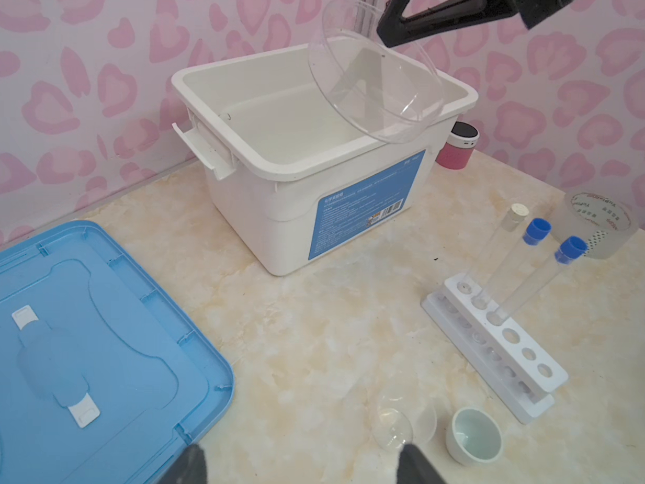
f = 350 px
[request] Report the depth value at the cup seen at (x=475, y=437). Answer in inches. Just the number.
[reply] 13.0
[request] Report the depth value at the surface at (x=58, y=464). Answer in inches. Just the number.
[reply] 10.9
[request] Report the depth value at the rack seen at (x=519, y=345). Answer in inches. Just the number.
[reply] 14.5
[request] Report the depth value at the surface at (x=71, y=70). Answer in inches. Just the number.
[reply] 17.0
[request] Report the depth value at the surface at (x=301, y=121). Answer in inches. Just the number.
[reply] 22.7
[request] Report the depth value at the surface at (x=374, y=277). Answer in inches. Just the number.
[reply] 18.6
